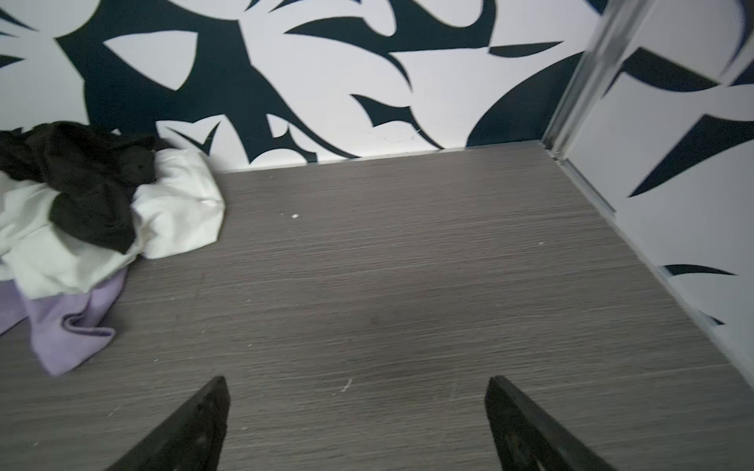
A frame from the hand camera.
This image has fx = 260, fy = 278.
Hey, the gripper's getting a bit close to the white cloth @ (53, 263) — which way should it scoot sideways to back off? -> right
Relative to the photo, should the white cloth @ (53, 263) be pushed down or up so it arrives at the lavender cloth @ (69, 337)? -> down
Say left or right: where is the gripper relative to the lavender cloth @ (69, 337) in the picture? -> right
